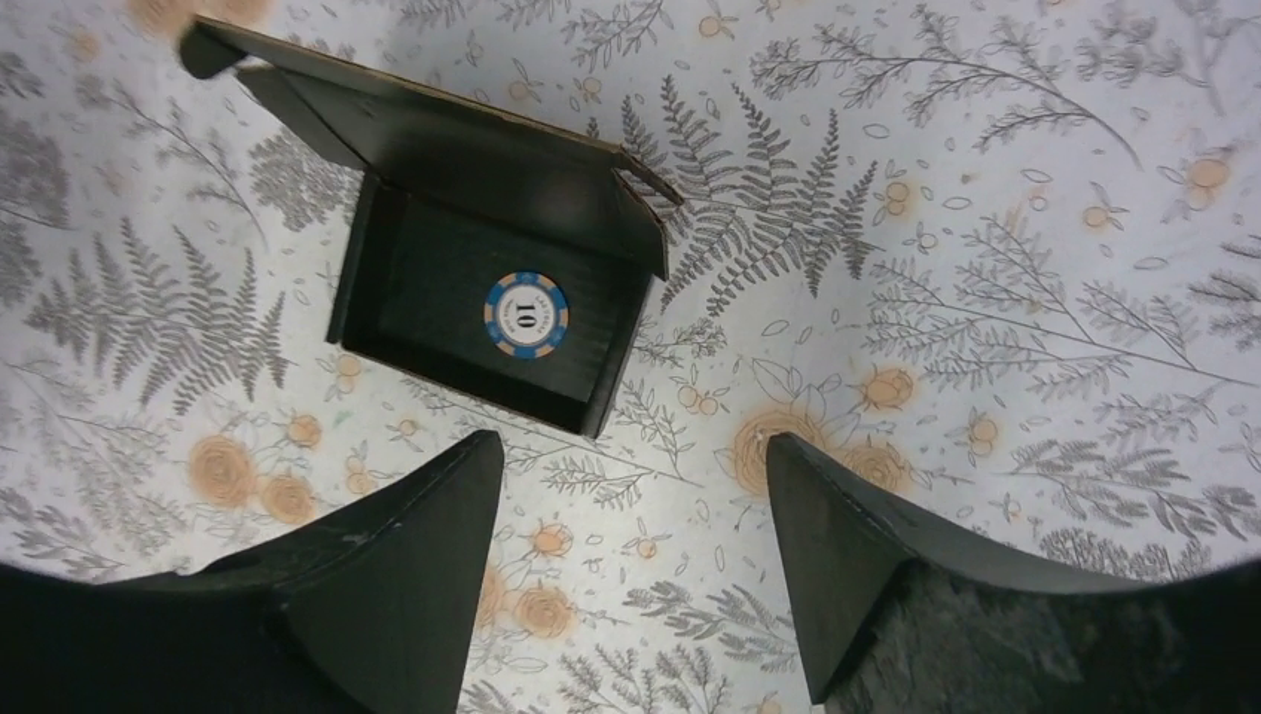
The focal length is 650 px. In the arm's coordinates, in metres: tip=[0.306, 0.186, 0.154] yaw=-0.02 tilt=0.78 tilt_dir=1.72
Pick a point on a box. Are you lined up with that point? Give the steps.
Box: pixel (506, 252)
Spot straight below the gripper: (690, 369)
Offset right in the image ≈ -0.084 m
Offset up in the image ≈ 0.054 m
Image right, in the arm's axes = (cos(yaw), sin(yaw)) = (cos(-0.02), sin(-0.02)) = (1.000, -0.020)
Image up, in the arm's axes = (-sin(yaw), cos(yaw)) = (0.020, 1.000)
Move = offset right × image right + offset up × image up = -0.084 × (1.000, -0.020) + 0.054 × (0.020, 1.000) = (-0.083, 0.056) m
Target = tip + move = (0.306, 0.186) + (-0.083, 0.056) = (0.223, 0.242) m
Length of the move = √((-0.083)² + 0.056²) = 0.100 m
Lined up (within 0.02 m)? 0.100 ≥ 0.02, so no
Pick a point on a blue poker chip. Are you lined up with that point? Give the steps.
Blue poker chip: pixel (527, 308)
Spot straight below the gripper: (690, 369)
Offset right in the image ≈ -0.074 m
Offset up in the image ≈ 0.029 m
Image right, in the arm's axes = (cos(yaw), sin(yaw)) = (cos(-0.02), sin(-0.02)) = (1.000, -0.020)
Image up, in the arm's axes = (-sin(yaw), cos(yaw)) = (0.020, 1.000)
Move = offset right × image right + offset up × image up = -0.074 × (1.000, -0.020) + 0.029 × (0.020, 1.000) = (-0.073, 0.030) m
Target = tip + move = (0.306, 0.186) + (-0.073, 0.030) = (0.233, 0.216) m
Length of the move = √((-0.073)² + 0.030²) = 0.079 m
Lined up (within 0.02 m)? 0.079 ≥ 0.02, so no
